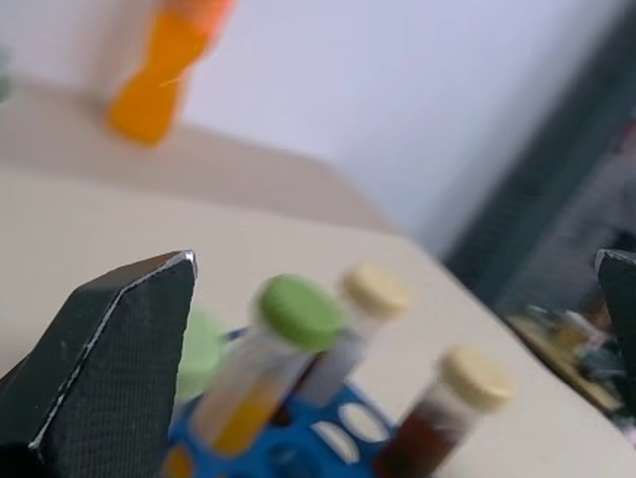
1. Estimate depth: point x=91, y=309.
72 mm
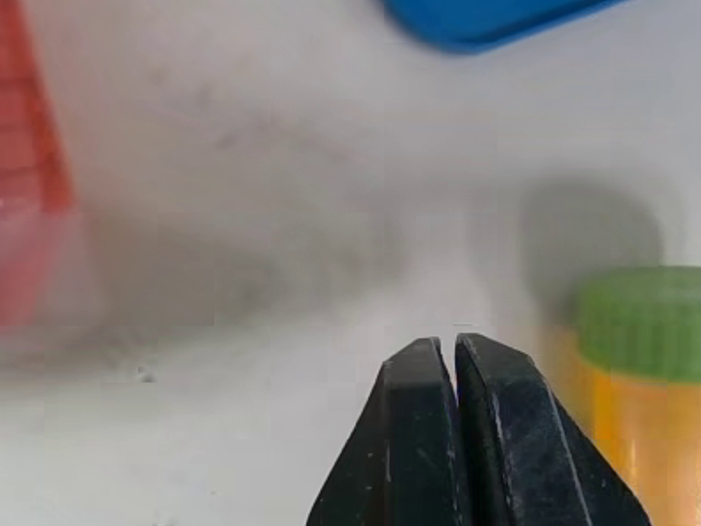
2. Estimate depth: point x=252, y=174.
112 mm
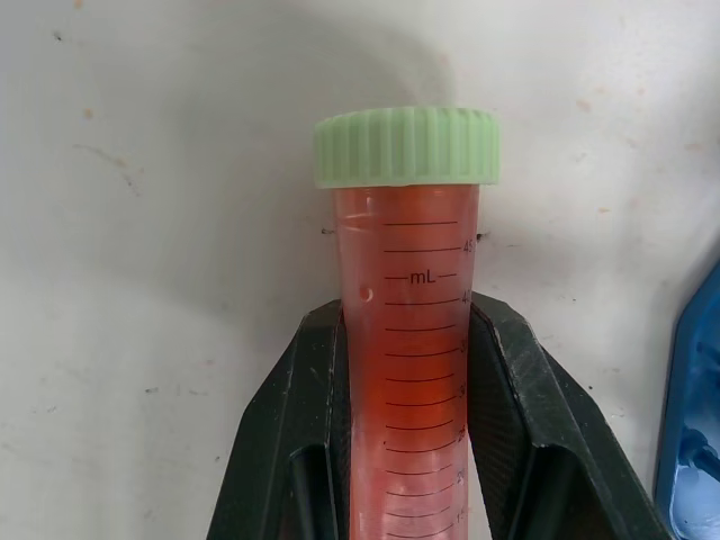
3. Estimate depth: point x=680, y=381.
109 mm
